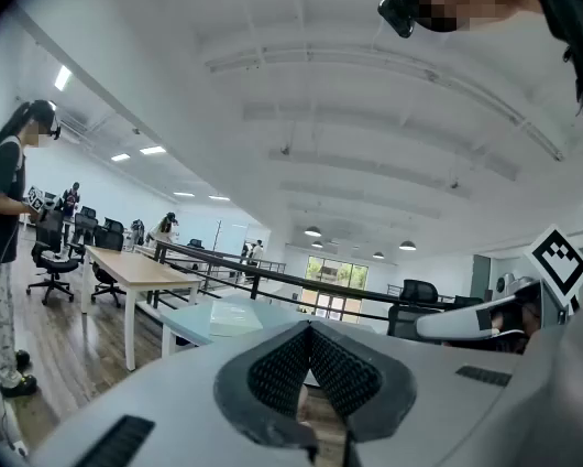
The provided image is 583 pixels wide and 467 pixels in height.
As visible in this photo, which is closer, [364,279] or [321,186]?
[321,186]

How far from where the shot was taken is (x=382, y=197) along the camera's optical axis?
4771mm

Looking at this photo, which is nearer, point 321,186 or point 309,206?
point 321,186

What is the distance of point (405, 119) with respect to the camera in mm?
2052

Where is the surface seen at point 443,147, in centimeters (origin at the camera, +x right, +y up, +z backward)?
(262.1, 157.6, -203.4)

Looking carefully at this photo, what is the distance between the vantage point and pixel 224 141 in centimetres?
273.7

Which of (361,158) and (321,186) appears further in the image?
(321,186)

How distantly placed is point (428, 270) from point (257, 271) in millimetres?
6383

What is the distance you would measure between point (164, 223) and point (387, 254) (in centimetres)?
736.8

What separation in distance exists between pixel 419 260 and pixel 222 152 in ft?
24.277

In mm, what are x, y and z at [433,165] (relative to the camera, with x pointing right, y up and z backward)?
(3161, 1587, -2822)

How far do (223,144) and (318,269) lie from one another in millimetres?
5286

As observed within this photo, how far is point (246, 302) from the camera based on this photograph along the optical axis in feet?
4.126

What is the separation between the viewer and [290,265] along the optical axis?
6510 mm

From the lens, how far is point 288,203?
680.3cm

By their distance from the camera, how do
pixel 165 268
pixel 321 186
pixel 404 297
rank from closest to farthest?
pixel 404 297 < pixel 165 268 < pixel 321 186

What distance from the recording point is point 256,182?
14.094ft

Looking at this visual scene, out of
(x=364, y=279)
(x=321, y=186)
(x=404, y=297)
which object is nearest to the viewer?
(x=404, y=297)

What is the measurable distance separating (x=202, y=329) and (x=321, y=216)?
6.409 meters

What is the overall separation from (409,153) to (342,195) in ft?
8.057

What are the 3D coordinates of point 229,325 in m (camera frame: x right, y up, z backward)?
(-0.281, -0.401, -0.657)

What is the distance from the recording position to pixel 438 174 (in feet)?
9.871

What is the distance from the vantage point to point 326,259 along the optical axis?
6.434m
